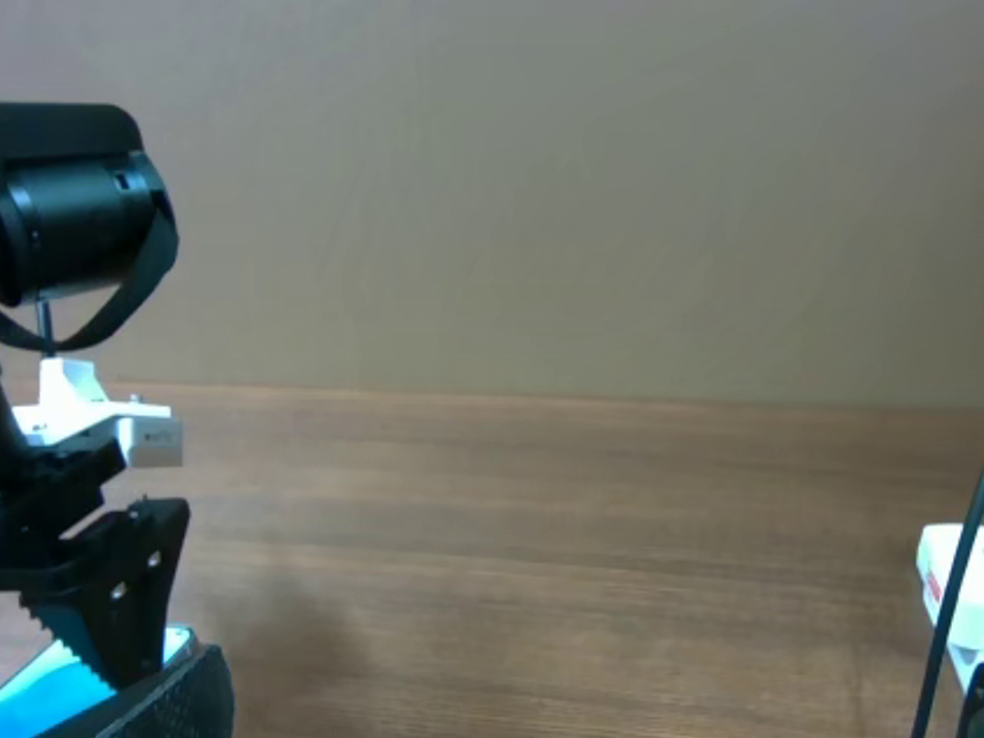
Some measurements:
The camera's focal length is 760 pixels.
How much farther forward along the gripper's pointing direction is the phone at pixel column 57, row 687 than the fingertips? It's 7.2 inches.
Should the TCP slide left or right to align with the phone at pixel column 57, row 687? My answer: left.
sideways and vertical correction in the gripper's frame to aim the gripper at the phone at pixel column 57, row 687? Move the gripper 9.6 inches to the left and 7.1 inches down.
